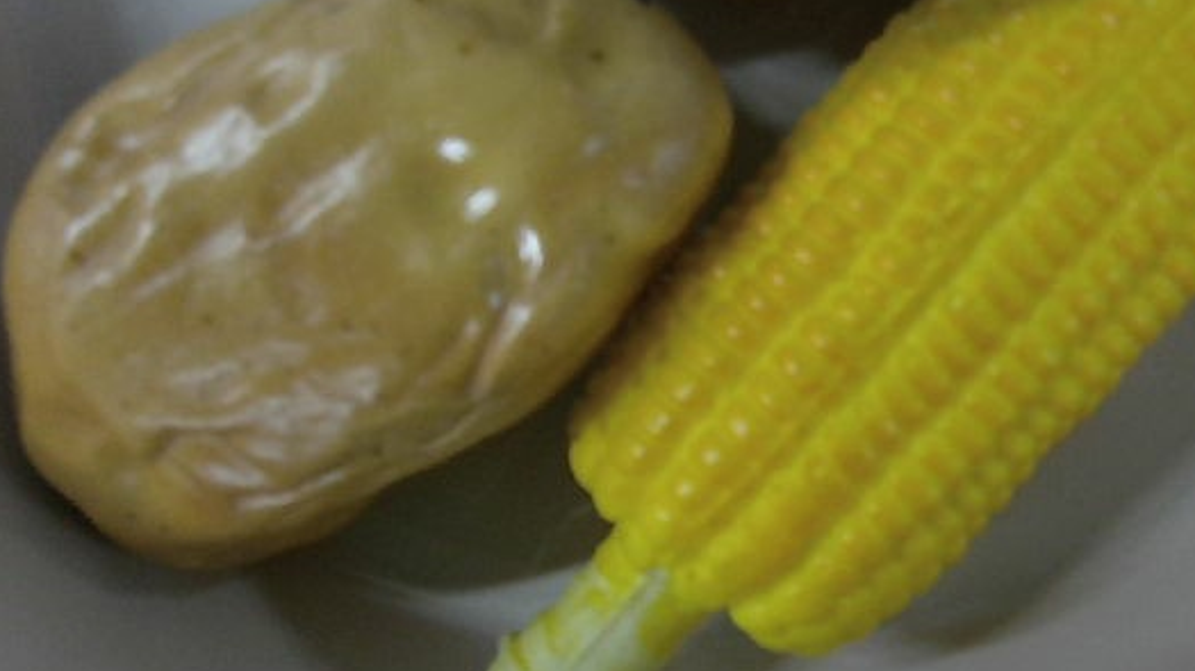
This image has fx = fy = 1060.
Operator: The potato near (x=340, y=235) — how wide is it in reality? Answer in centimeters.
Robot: 5.7 centimeters.
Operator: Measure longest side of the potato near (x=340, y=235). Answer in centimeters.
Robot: 9.1 centimeters.
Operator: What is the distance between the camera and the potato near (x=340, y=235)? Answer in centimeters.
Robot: 11.4 centimeters.
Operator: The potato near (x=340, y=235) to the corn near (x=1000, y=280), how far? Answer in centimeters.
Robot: 7.5 centimeters.
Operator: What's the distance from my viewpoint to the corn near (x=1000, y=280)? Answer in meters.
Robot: 0.124 meters.
